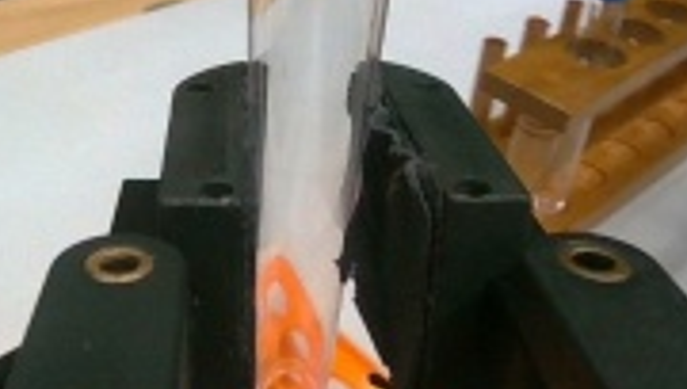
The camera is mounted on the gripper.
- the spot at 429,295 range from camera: 3.2 inches
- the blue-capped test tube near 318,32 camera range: 2.8 inches
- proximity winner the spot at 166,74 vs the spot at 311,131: the spot at 311,131
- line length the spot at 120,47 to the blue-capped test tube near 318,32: 15.5 inches
